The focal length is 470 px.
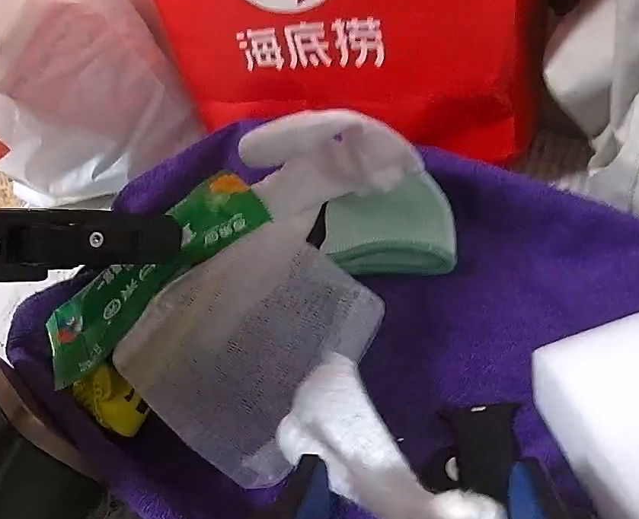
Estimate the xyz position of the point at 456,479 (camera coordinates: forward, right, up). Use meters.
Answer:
(0.145, 0.046, -0.076)

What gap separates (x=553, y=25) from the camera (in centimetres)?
21.0

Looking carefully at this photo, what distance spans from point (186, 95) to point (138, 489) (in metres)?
0.290

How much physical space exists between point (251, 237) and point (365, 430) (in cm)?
8.9

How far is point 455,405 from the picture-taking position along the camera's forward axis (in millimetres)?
169

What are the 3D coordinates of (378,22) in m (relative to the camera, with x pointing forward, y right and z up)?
(0.215, 0.023, 0.121)

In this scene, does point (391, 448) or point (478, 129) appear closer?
point (391, 448)

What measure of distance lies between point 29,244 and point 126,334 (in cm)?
7.8

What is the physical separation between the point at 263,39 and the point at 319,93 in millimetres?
49

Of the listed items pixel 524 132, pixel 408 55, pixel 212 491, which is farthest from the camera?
pixel 524 132

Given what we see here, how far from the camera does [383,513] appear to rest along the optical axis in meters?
0.123

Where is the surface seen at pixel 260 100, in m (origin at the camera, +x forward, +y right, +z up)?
(0.294, -0.042, 0.104)

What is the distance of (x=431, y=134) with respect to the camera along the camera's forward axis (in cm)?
25.0

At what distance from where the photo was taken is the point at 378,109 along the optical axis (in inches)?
10.00

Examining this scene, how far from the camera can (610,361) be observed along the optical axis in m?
0.127

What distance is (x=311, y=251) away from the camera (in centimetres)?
18.0

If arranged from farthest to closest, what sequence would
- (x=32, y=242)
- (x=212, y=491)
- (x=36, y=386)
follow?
(x=36, y=386) → (x=212, y=491) → (x=32, y=242)

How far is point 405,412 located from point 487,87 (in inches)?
6.37

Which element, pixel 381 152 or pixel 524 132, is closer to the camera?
pixel 381 152

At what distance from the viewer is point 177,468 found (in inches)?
6.94

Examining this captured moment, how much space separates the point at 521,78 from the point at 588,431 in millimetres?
181

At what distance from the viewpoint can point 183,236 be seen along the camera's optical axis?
0.203m

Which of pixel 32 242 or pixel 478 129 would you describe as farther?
pixel 478 129
